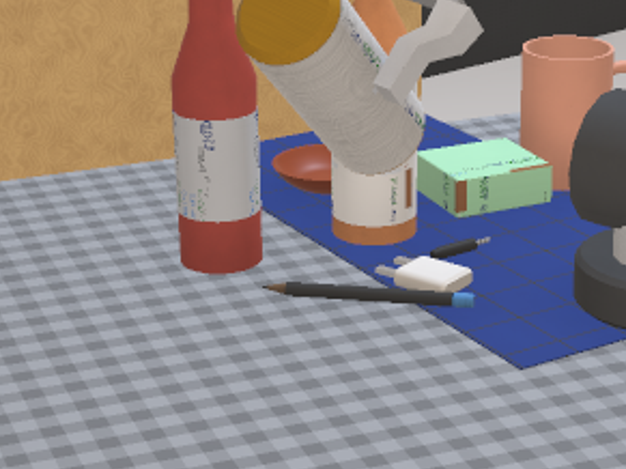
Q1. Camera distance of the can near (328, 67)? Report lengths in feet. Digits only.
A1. 2.8

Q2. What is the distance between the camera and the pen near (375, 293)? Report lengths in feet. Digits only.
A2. 4.1

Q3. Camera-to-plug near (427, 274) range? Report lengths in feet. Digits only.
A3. 4.1

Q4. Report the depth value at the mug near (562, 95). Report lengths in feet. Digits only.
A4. 4.6

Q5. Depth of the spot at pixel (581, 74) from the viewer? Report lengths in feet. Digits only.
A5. 4.6

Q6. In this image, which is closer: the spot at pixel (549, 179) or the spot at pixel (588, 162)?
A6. spot at pixel (588, 162)

